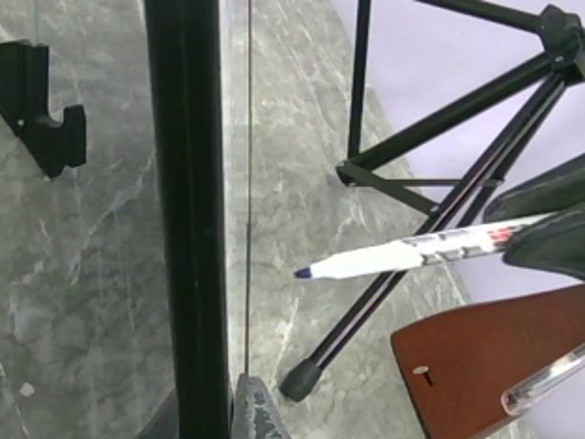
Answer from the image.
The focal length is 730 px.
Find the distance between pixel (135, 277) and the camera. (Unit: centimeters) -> 40.6 cm or so.
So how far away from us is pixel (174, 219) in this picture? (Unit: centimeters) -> 7.1 cm from the camera.
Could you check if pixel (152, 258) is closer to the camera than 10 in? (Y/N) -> N.
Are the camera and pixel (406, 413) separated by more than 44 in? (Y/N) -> N.
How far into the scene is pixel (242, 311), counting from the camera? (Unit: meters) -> I'd estimate 0.462 m.
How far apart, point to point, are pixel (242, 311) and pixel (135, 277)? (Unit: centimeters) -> Estimated: 8.3 cm.
